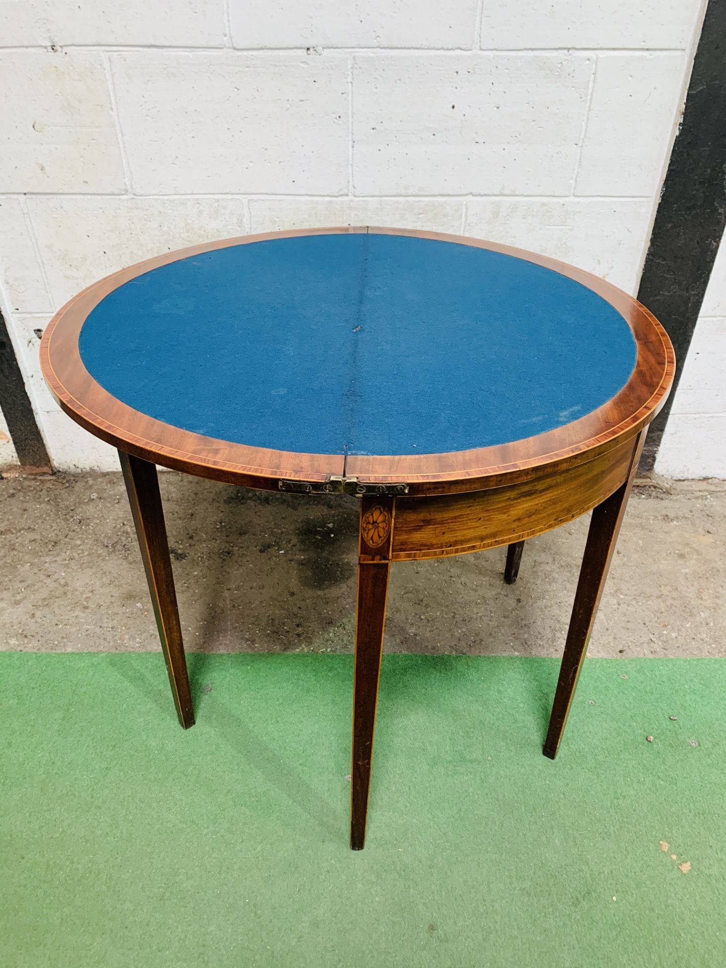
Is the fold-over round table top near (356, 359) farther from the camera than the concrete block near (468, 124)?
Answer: no
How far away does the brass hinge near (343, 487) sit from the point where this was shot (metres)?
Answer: 1.044
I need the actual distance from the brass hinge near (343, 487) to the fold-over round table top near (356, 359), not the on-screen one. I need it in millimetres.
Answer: 298
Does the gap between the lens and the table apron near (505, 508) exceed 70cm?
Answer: yes
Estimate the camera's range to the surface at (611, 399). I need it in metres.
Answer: 1.202
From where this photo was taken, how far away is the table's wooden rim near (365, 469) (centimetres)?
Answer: 105.7
